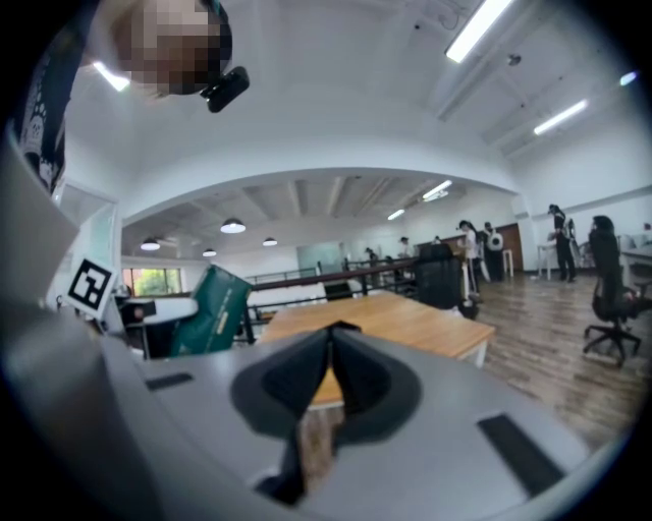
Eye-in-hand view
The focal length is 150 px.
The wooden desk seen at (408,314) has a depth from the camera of 0.78 m.
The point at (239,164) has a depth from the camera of 1.50 m.
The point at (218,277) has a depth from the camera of 0.20 m.
